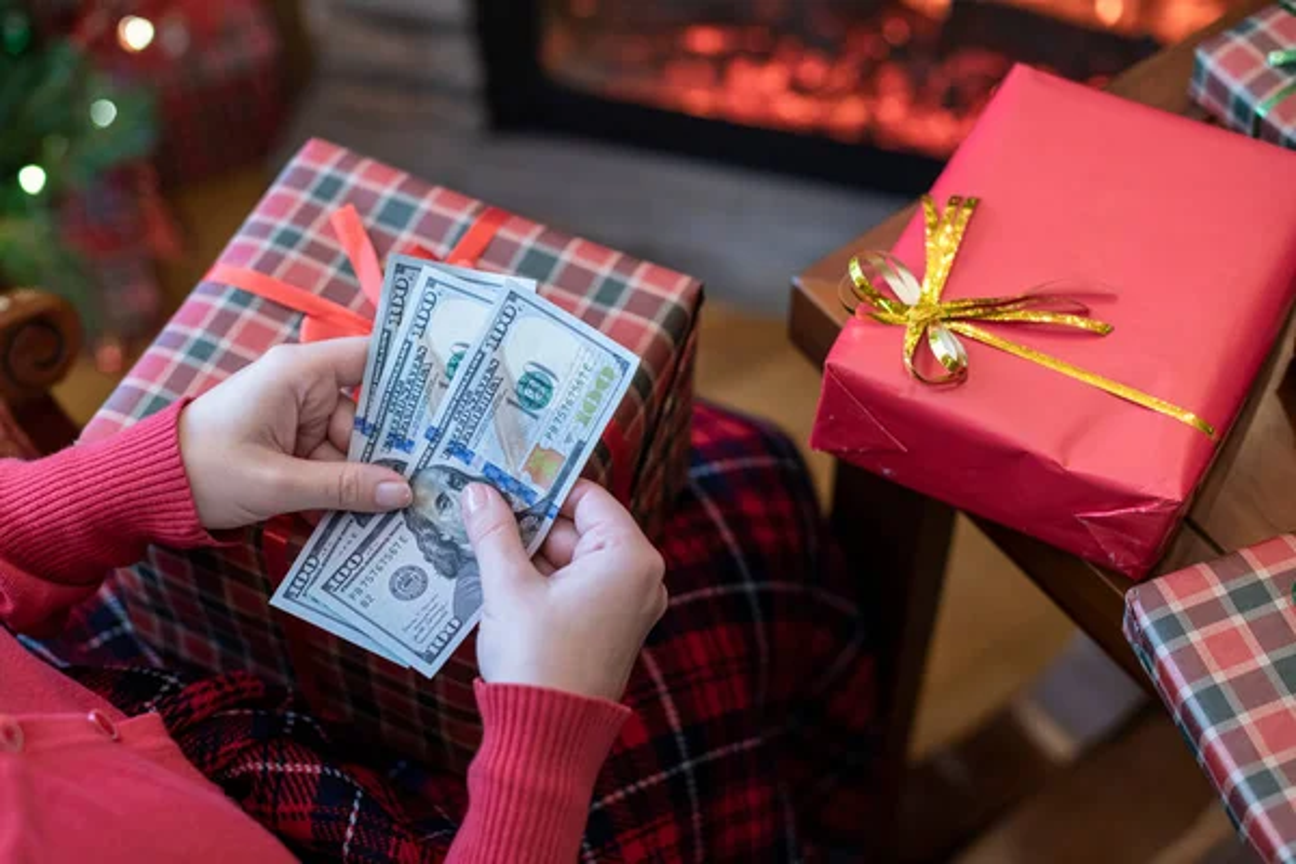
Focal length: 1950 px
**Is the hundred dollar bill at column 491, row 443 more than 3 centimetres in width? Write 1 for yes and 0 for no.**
1

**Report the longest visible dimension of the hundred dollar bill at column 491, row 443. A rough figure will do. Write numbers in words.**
sixteen centimetres

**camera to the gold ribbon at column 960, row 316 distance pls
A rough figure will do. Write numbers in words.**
eighty-two centimetres

